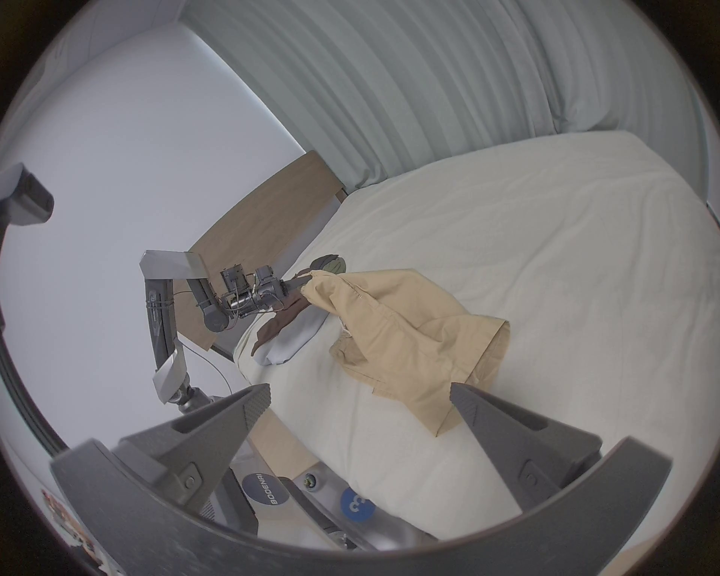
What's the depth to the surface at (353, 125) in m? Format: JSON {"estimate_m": 1.072}
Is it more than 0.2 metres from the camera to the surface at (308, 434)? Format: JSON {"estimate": true}
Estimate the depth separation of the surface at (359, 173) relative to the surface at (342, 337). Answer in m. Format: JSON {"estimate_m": 0.827}
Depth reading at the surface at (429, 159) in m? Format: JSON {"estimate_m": 1.081}
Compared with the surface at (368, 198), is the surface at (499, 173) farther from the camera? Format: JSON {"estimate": false}
